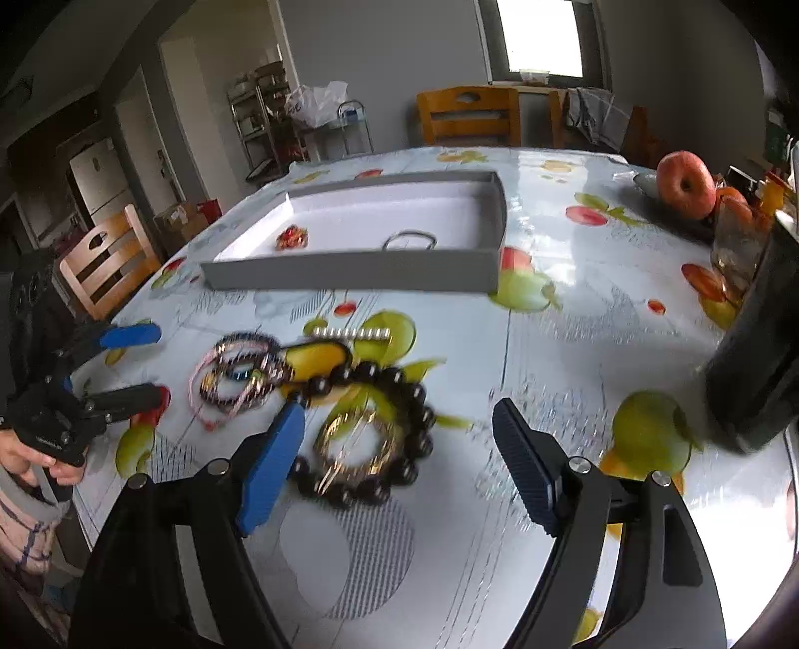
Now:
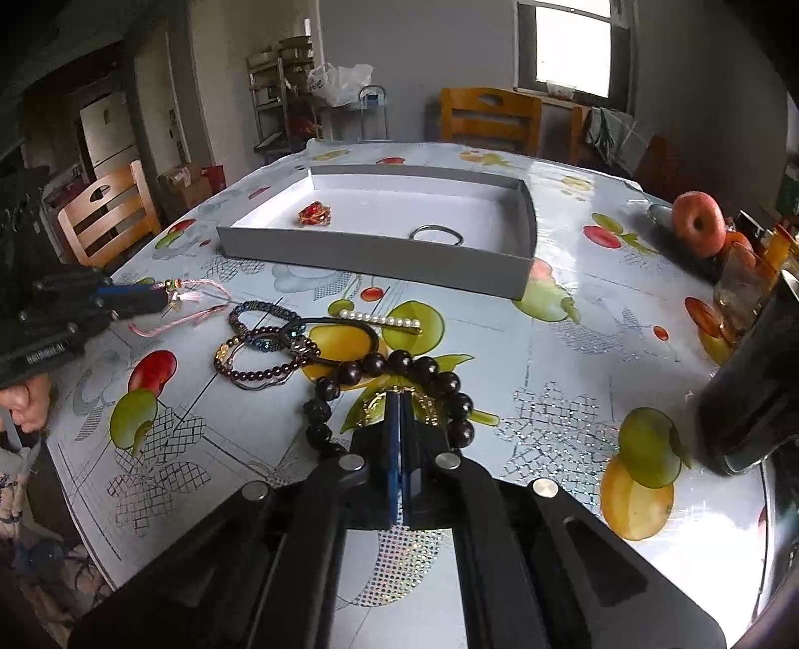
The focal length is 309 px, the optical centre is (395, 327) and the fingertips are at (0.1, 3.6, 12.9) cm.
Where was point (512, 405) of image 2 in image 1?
[487, 406]
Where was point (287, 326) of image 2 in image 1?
[263, 353]
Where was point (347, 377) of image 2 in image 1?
[316, 391]
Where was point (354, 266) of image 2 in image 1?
[328, 284]
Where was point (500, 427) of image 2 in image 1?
[474, 431]
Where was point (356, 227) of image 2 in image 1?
[333, 244]
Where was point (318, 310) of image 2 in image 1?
[294, 331]
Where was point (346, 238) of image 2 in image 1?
[319, 257]
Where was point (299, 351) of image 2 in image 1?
[275, 374]
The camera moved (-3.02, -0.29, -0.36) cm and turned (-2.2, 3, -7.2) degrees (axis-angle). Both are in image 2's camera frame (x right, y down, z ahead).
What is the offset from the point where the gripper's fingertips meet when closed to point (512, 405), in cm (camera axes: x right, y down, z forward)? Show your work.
Match in image 1: (487, 406)
Lens distortion: too large to triangulate
Depth by eye ≈ 15.8 cm
Right of the camera ≈ 6.5 cm
Down from the camera ≈ 4.3 cm
From the fingertips = (right, down, depth) - fingertips = (6.5, 4.3, 15.8) - (0.1, 3.6, 12.9) = (6.4, 0.7, 2.9) cm
Would closing now pinch that exact spot? no
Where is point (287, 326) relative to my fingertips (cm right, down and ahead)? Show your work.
Match in image 1: (263, 353)
Lens distortion: too large to triangulate
Depth by eye ≈ 20.1 cm
Right of the camera ≈ -7.4 cm
Down from the camera ≈ -0.1 cm
From the fingertips = (right, down, depth) - fingertips = (-7.4, -0.1, 20.1) - (0.1, 3.6, 12.9) = (-7.5, -3.7, 7.2) cm
Would closing now pinch that exact spot? no
